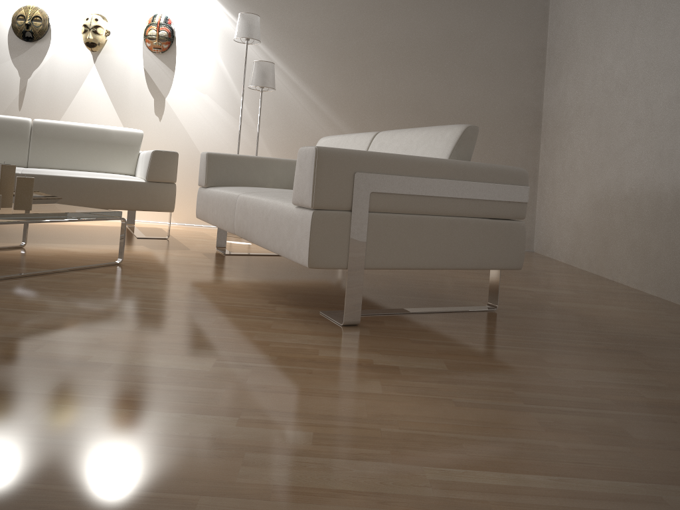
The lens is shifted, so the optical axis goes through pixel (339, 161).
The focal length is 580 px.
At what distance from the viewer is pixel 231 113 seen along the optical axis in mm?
4902

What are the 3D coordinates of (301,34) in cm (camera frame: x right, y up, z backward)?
(-32, 108, -493)

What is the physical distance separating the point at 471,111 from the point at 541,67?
0.71 m

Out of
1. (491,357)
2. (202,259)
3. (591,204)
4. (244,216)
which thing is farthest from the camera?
(591,204)

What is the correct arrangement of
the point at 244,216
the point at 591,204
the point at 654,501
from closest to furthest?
1. the point at 654,501
2. the point at 244,216
3. the point at 591,204

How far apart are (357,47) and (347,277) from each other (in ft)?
10.9

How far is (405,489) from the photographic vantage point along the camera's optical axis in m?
0.91

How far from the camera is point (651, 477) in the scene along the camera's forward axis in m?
1.01

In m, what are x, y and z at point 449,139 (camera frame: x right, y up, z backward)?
(0.44, 0.09, -2.32)

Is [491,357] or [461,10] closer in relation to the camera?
[491,357]

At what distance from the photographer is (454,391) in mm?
1363

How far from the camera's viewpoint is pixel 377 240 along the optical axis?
194 centimetres

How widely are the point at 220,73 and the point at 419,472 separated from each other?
14.1 ft

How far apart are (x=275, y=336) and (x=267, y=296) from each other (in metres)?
0.56

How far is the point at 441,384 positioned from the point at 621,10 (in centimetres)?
307

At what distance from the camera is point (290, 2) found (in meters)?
4.93

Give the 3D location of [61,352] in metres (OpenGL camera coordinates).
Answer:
(-0.68, -0.47, -1.43)

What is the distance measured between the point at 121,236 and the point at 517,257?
1.79 meters

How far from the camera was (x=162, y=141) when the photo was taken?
4.89 m

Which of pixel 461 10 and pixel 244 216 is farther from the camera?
pixel 461 10

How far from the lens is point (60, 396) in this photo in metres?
1.16

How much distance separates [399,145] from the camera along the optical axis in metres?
2.65

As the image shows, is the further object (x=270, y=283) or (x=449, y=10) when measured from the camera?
(x=449, y=10)
